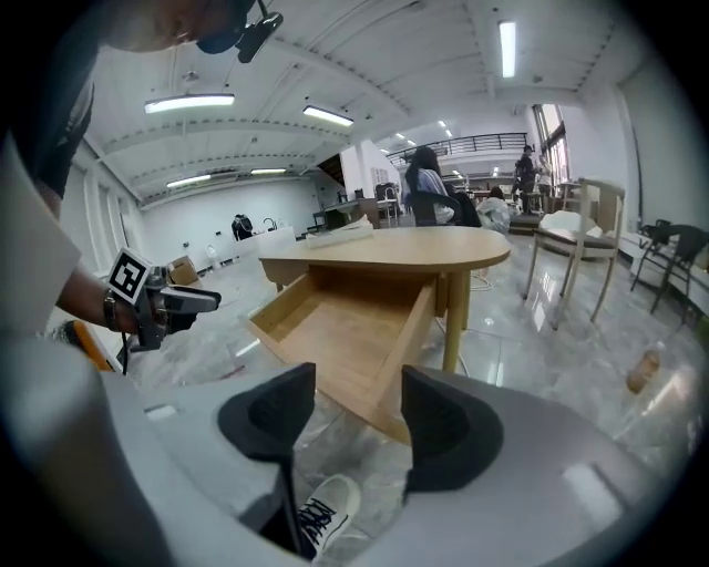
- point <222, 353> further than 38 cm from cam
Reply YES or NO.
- YES
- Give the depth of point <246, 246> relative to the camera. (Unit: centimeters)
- Somewhere near 281.7 cm.
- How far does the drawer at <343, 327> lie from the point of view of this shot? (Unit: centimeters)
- Roughly 34.3 cm from the viewpoint.
